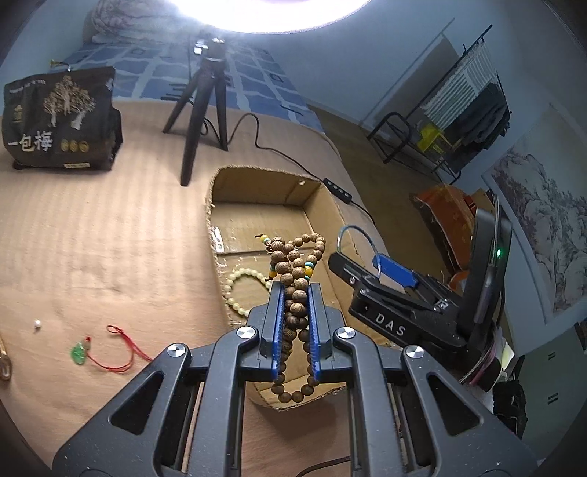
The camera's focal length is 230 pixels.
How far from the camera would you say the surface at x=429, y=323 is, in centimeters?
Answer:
From the viewpoint of this photo, the surface at x=429, y=323 is 11.5 centimeters away.
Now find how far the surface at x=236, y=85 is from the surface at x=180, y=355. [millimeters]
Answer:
Between the surface at x=180, y=355 and the surface at x=236, y=85, the distance is 717 millimeters.
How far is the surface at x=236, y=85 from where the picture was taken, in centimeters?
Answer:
The distance between the lens and the surface at x=236, y=85 is 56.8 centimeters.
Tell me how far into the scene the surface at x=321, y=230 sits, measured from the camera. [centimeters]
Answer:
From the viewpoint of this photo, the surface at x=321, y=230 is 33.2 centimeters away.
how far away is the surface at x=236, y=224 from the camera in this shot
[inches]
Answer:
The surface at x=236, y=224 has a depth from the camera of 11.2 inches.
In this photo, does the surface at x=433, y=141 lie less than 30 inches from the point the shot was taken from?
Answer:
No
